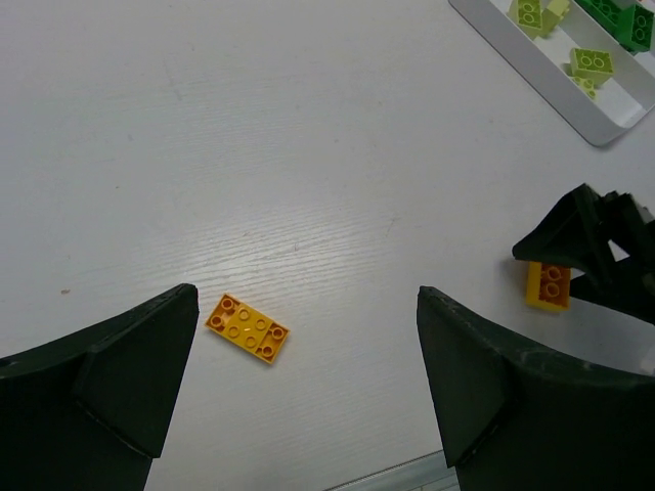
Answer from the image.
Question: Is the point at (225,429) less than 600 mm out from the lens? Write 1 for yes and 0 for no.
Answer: 1

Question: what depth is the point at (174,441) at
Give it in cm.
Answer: approx. 31.5 cm

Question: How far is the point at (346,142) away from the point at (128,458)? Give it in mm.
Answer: approx. 362 mm

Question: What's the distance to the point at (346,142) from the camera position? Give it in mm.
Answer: approx. 413 mm

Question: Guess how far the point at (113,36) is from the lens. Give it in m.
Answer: approx. 0.408 m

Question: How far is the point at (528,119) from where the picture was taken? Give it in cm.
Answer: approx. 45.7 cm

